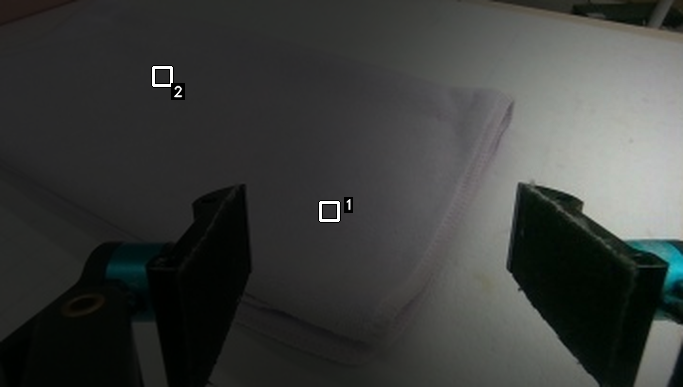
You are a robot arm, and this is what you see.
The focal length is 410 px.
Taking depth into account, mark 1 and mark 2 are 19 cm apart.
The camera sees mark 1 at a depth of 21 cm.
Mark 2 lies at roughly 31 cm from the camera.
